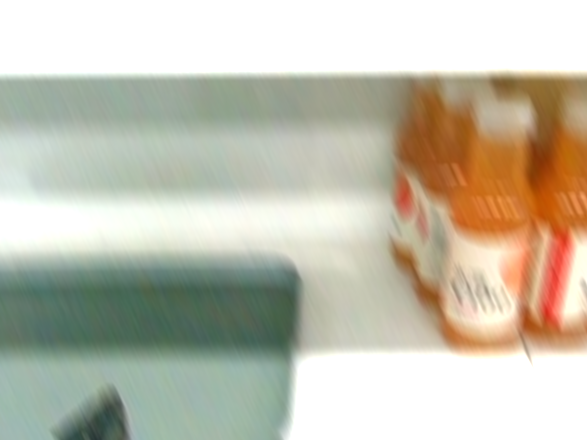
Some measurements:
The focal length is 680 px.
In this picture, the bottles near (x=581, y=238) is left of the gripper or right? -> Right
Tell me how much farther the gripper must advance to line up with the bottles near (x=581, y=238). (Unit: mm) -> 370 millimeters
